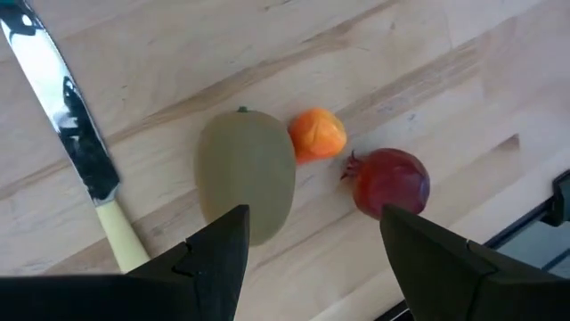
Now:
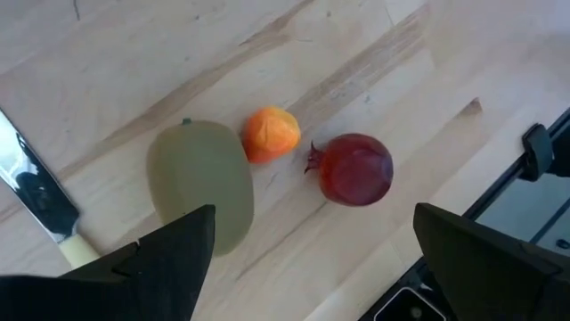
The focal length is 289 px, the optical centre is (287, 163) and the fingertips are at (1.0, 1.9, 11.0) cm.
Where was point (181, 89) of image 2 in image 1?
[237, 76]
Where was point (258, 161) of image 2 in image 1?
[300, 160]
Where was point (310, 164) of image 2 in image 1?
[348, 172]
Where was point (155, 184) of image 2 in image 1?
[200, 165]
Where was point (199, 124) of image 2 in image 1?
[253, 114]
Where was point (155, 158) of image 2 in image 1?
[208, 141]
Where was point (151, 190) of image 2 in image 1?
[195, 170]
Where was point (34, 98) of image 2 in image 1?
[99, 62]
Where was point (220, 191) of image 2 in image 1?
[261, 184]
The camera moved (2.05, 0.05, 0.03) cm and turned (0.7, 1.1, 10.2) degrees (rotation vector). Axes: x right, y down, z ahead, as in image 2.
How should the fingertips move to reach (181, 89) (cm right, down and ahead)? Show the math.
In image 1: (237, 76)
Lens distortion: small
With the camera's turn undone = (237, 76) rotated by (-0.7, -1.1, -10.2) degrees = (217, 90)
Parallax in x = 217 - 181 = 36 px
Pixels from centre = 217 - 287 = -70 px
Depth = (focal length × move right - pixels from centre × move ahead) / parallax = (289 × 2.05 - (-70) × 0.03) / 36 = (592.45 - (-2.1)) / 36 = 594.55 / 36 = 16.5 cm
Right of the camera = (x - centre x) × depth / focal length = (181 - 287) × 16.5 / 289 = -6.1 cm
Down from the camera = (y - centre y) × depth / focal length = (89 - 163) × 16.5 / 289 = -4.2 cm
From the fingertips = (right, down, depth) - fingertips = (-6.1, -4.2, 16.5) - (1.0, 1.9, 11.0) = (-7.1, -6.1, 5.5) cm
Between the fingers? no
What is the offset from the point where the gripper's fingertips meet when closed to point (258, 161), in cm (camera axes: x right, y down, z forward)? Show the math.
In image 1: (300, 160)
Lens distortion: small
With the camera's turn undone = (300, 160) rotated by (-0.7, -1.1, -10.2) degrees = (294, 162)
Parallax in x = 294 - 258 = 36 px
Pixels from centre = 294 - 287 = 7 px
Depth = (focal length × move right - pixels from centre × move ahead) / parallax = (289 × 2.05 - 7 × 0.03) / 36 = (592.45 - 0.21) / 36 = 592.24 / 36 = 16.5 cm
Right of the camera = (x - centre x) × depth / focal length = (258 - 287) × 16.5 / 289 = -1.7 cm
Down from the camera = (y - centre y) × depth / focal length = (161 - 163) × 16.5 / 289 = -0.1 cm
From the fingertips = (right, down, depth) - fingertips = (-1.7, -0.1, 16.5) - (1.0, 1.9, 11.0) = (-2.7, -2.0, 5.5) cm
Between the fingers? no
